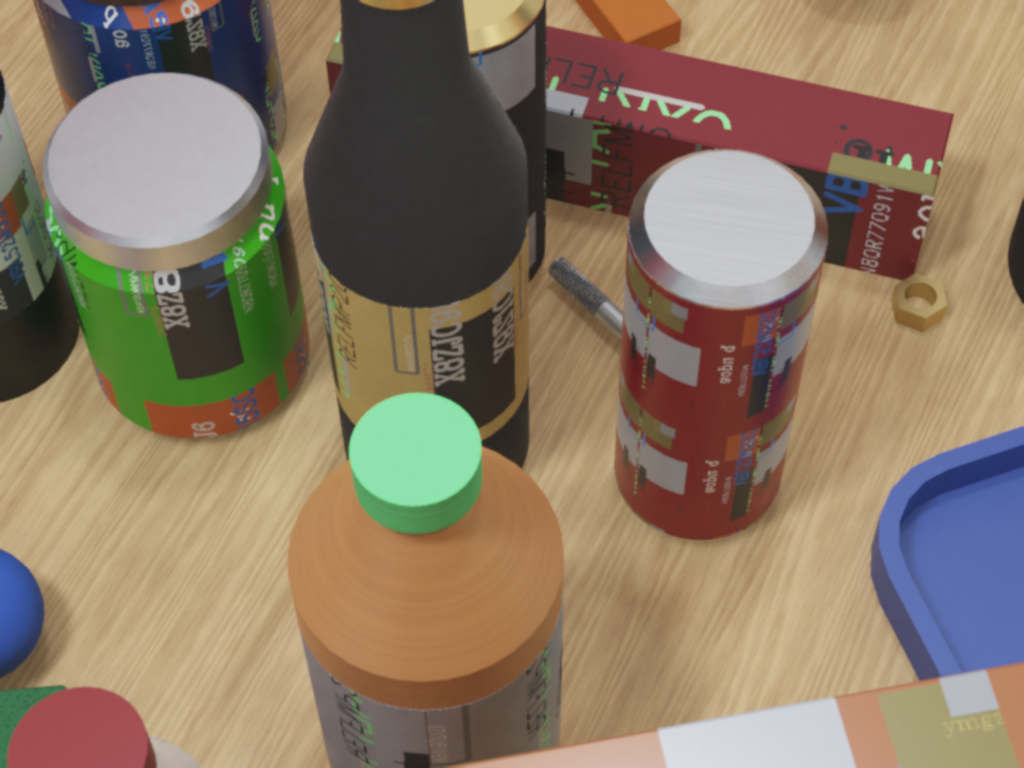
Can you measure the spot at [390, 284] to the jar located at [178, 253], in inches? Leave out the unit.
2.9
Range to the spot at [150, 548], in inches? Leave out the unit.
25.2
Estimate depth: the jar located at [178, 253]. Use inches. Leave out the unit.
22.8
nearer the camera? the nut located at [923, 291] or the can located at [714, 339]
can
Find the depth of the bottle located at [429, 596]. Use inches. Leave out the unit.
18.9
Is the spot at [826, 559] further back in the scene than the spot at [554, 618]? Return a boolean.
true
